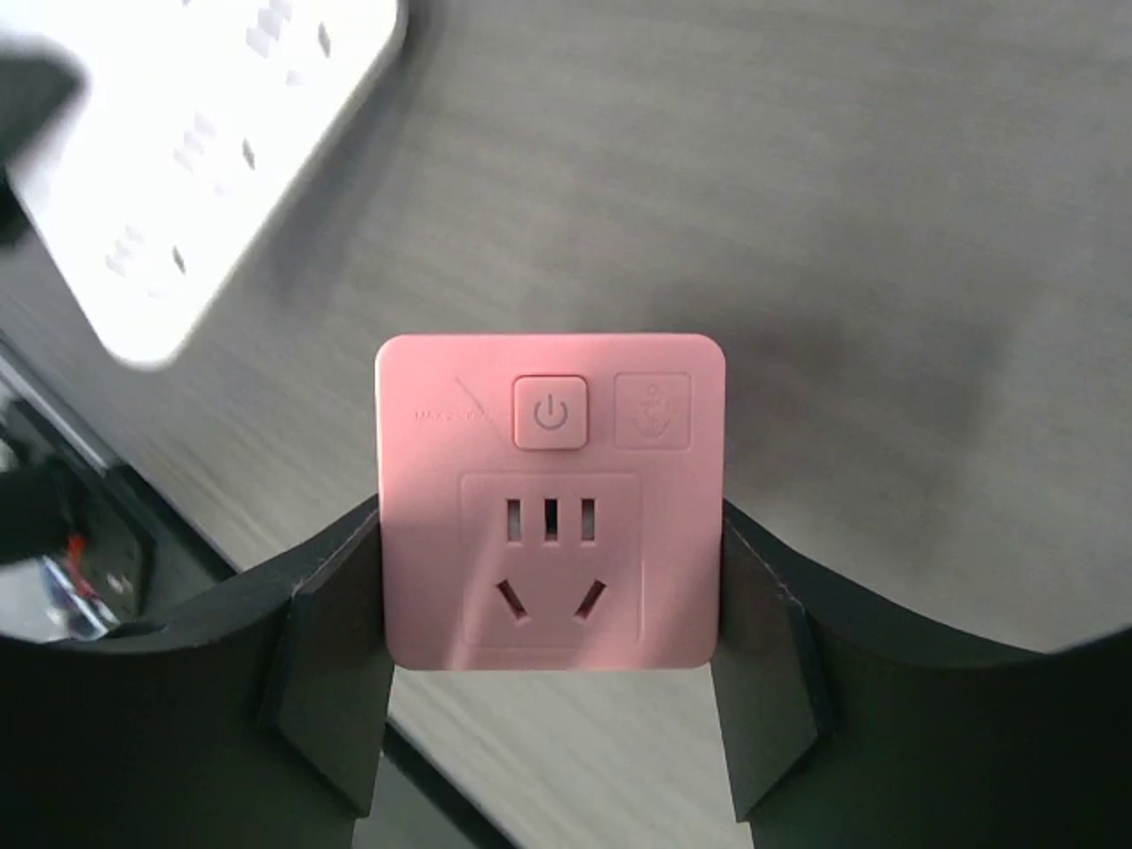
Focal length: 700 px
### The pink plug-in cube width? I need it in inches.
2

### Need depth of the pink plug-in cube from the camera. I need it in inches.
4

